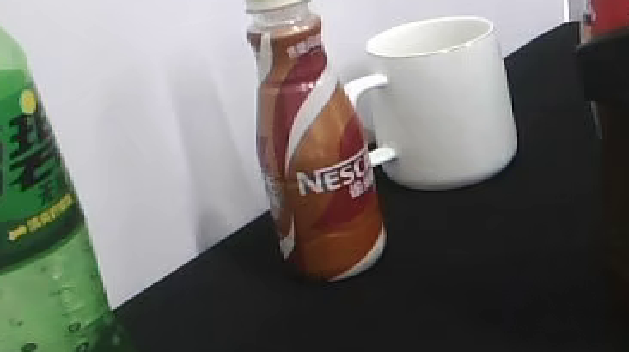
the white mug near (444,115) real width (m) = 0.084
